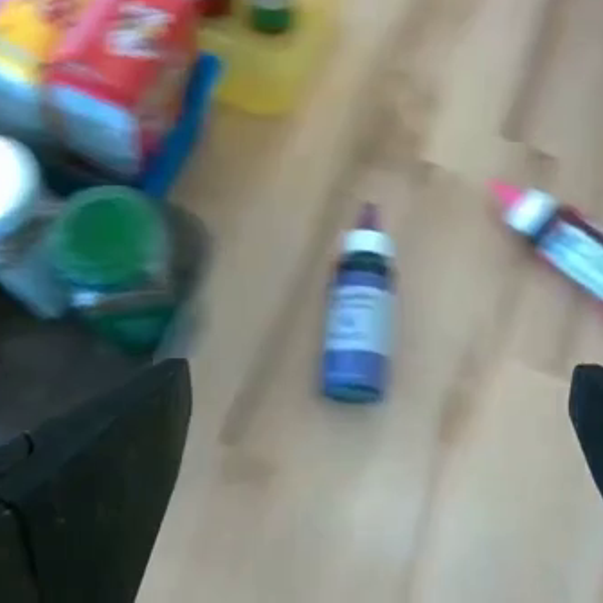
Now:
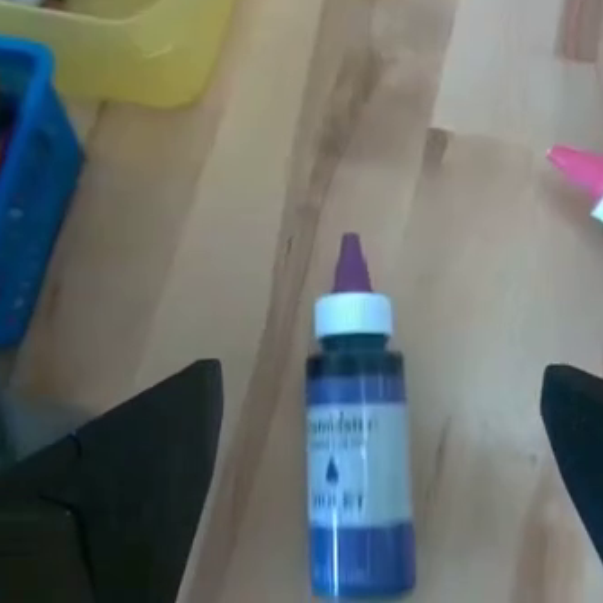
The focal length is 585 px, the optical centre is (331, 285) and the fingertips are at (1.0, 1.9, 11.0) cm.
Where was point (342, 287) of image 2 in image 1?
[366, 226]
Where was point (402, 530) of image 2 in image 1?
[384, 361]
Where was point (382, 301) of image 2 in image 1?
[389, 239]
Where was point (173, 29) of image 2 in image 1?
[297, 66]
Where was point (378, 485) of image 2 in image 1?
[375, 333]
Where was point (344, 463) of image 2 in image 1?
[358, 316]
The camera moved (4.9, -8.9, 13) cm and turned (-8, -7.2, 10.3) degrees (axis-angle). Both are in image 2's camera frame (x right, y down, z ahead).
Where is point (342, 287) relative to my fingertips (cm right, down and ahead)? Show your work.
In image 1: (366, 226)
Lens distortion: small
With the camera's turn undone = (366, 226) rotated by (8, 7.2, -10.3) degrees = (423, 128)
Parallax in y = 128 - 287 = -159 px
Pixels from centre = 128 - 285 = -157 px
Depth = (focal length * move down - pixels from centre * move ahead) / parallax = (585 * (-8.9) - (-157) * 13) / (-159) = (-5206.5 - (-2041)) / (-159) = -3165.5 / (-159) = 19.9 cm
Right of the camera = (x - centre x) * depth / focal length = (342 - 331) * 19.9 / 585 = 0.4 cm
Down from the camera = (y - centre y) * depth / focal length = (287 - 285) * 19.9 / 585 = 0.1 cm
Offset = (right, down, depth) - fingertips = (0.4, 0.1, 19.9) - (1.0, 1.9, 11.0) = (-0.6, -1.8, 8.9) cm
If I closed now, would that point be between the fingertips? no
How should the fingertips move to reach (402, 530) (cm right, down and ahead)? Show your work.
In image 1: (384, 361)
Lens distortion: small
With the camera's turn undone = (384, 361) rotated by (8, 7.2, -10.3) degrees = (464, 262)
Parallax in y = 262 - 530 = -268 px
Pixels from centre = 262 - 285 = -23 px
Depth = (focal length * move down - pixels from centre * move ahead) / parallax = (585 * (-8.9) - (-23) * 13) / (-268) = (-5206.5 - (-299)) / (-268) = -4907.5 / (-268) = 18.3 cm
Right of the camera = (x - centre x) * depth / focal length = (402 - 331) * 18.3 / 585 = 2.2 cm
Down from the camera = (y - centre y) * depth / focal length = (530 - 285) * 18.3 / 585 = 7.7 cm
Offset = (right, down, depth) - fingertips = (2.2, 7.7, 18.3) - (1.0, 1.9, 11.0) = (1.2, 5.8, 7.3) cm
If I closed now, would that point be between the fingertips? no
